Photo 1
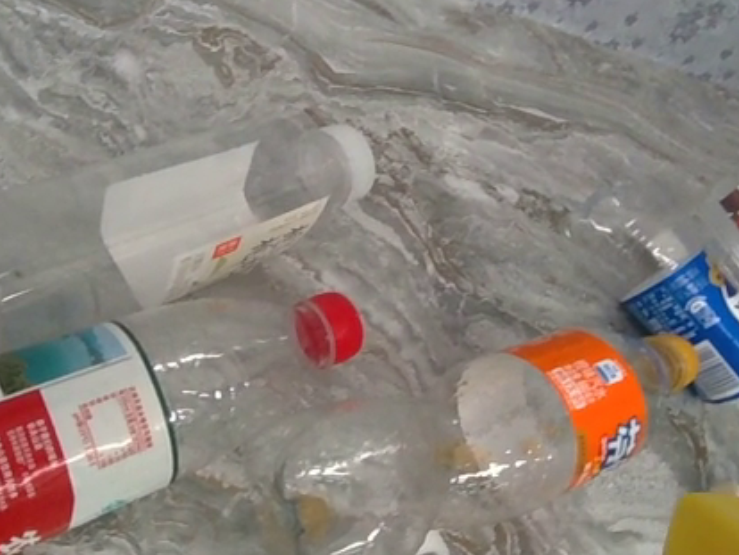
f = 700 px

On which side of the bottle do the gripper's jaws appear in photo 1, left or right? right
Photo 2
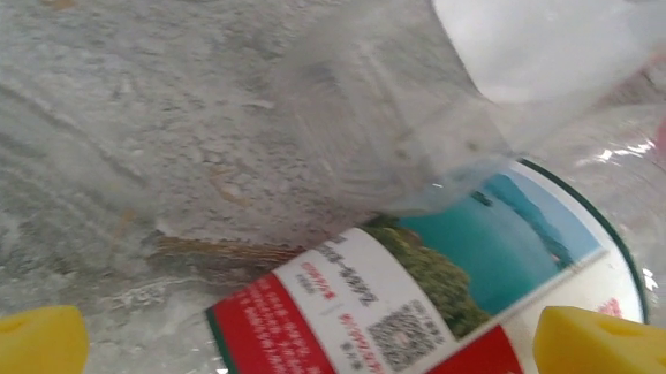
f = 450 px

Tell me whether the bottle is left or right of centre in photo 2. right
